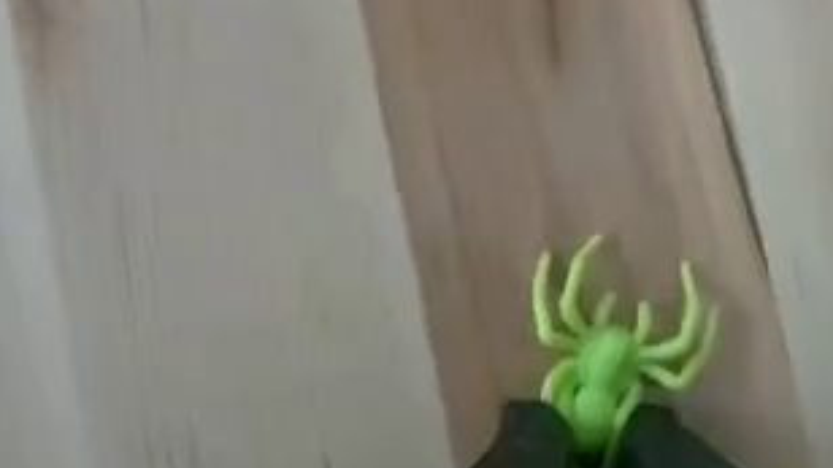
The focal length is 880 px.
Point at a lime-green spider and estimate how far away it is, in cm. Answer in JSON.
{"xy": [596, 382], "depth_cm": 10.0}
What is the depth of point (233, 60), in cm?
10.3
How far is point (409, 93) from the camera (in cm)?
10.4
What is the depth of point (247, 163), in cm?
10.2
